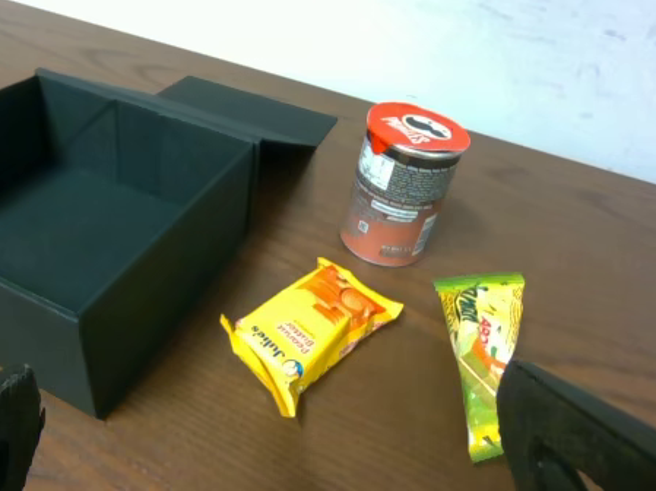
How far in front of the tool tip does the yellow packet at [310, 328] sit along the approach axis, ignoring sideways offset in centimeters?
Approximately 14.7 cm.
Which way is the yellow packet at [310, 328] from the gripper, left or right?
Right.
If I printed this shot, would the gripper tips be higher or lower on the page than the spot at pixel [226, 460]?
Higher.
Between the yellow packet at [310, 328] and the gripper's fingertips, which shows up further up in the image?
The yellow packet at [310, 328].
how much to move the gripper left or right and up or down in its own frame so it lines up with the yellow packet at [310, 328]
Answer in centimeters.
2.7 cm to the right and 9.2 cm down.
